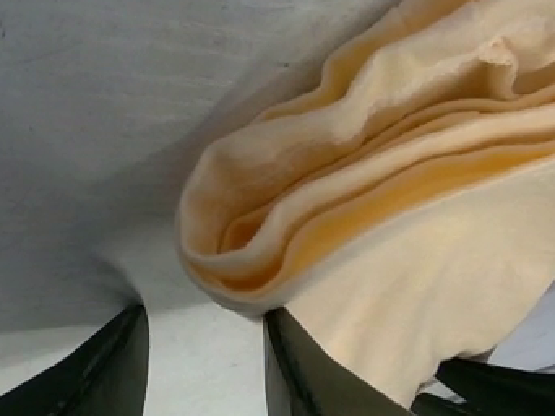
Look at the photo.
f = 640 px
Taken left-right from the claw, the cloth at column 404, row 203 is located 0.04 m right.
